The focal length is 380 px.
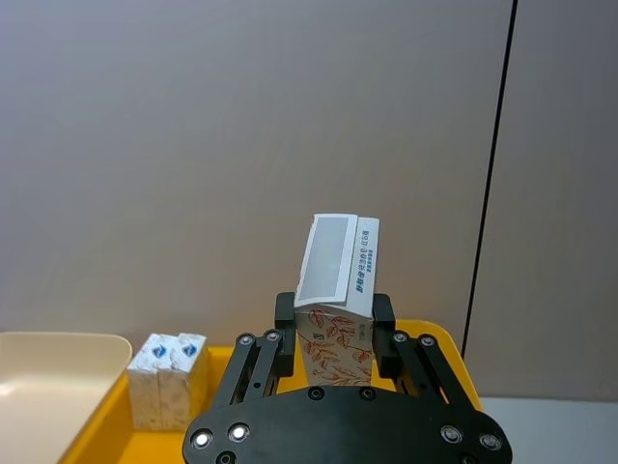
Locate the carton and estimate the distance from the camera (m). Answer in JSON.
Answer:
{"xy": [337, 291], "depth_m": 0.157}

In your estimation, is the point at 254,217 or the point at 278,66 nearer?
the point at 278,66

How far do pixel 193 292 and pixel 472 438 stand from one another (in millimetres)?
408

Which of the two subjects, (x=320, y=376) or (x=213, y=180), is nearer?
(x=320, y=376)

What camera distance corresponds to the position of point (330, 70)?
348mm

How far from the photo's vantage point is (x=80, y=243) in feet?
1.49

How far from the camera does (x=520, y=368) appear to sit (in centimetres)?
46.8

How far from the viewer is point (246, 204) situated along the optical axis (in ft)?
1.35

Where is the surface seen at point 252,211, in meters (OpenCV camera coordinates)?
(-0.063, -0.022, 0.414)

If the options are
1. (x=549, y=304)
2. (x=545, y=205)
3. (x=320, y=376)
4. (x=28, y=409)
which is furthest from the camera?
(x=28, y=409)

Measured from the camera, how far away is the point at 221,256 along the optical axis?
443mm

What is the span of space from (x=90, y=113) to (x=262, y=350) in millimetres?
359

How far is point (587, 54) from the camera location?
0.32 meters

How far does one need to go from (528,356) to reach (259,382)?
1.451 ft

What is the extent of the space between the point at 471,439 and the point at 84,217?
45.9 cm

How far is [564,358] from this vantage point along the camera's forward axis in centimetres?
45.5

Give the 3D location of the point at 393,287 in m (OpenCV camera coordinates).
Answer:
(0.096, 0.064, 0.438)

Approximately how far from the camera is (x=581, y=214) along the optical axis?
381mm
